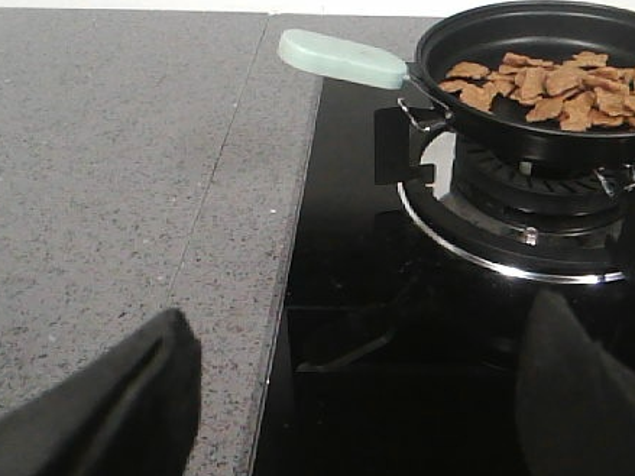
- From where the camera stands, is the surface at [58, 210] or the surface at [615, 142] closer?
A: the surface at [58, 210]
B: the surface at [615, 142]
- B
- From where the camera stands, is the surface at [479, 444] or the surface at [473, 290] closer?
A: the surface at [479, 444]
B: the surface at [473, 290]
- A
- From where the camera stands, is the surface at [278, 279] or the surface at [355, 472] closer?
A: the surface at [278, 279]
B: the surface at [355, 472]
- B
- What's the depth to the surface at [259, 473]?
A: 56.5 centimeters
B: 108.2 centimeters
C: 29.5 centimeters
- C
